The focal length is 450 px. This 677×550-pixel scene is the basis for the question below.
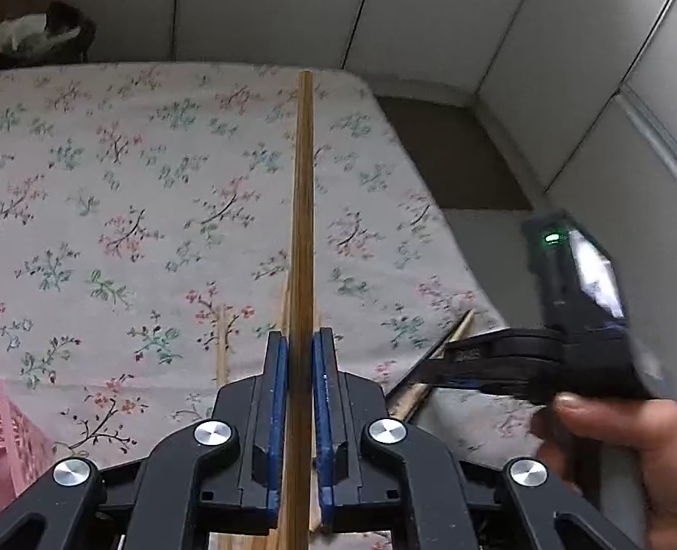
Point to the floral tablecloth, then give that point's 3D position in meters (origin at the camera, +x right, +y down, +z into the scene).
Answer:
(68, 195), at (-0.246, -0.069, 0.357)

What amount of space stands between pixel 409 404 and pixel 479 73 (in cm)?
104.7

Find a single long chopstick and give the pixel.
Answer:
(301, 224)

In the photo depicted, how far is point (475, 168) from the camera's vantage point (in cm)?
107.9

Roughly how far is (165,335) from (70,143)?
0.774 feet

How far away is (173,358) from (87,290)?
91mm

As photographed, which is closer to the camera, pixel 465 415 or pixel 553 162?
pixel 465 415

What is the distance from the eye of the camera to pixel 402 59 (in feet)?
3.349

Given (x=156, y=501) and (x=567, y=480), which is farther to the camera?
(x=567, y=480)

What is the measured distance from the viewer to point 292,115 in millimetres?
494

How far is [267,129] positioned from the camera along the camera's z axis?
47.3cm

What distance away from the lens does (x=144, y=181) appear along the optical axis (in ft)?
1.281

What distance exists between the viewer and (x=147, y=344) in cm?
31.0

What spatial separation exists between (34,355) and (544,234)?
350 mm

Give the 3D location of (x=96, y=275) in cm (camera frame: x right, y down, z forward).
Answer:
(-19.2, 0.3, 32.6)

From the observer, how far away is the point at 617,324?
18.9cm

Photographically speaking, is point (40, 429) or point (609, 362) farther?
point (40, 429)

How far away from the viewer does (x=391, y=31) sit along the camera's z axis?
94.6 cm

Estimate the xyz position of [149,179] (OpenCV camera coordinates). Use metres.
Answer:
(-0.177, -0.089, 0.394)
